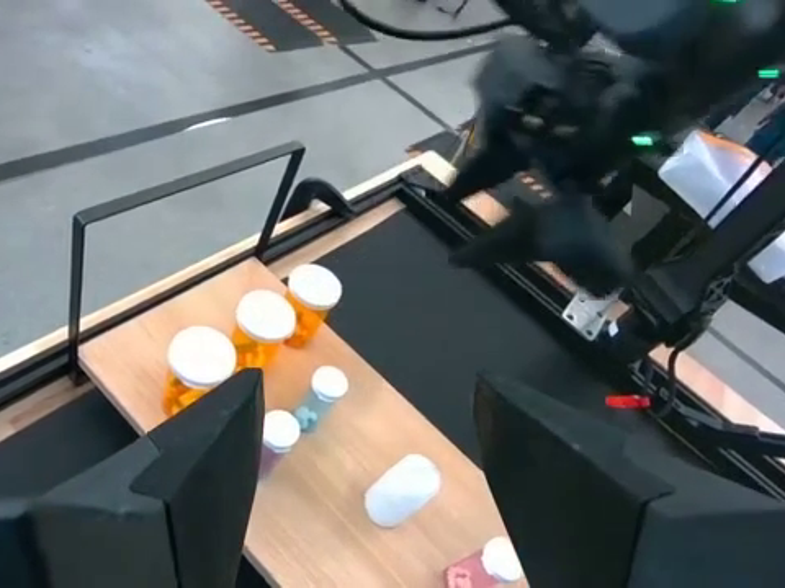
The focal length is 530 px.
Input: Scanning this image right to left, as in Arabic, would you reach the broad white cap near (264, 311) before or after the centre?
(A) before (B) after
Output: B
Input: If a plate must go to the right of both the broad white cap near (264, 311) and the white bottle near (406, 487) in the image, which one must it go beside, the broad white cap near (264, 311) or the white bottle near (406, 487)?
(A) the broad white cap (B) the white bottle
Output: B
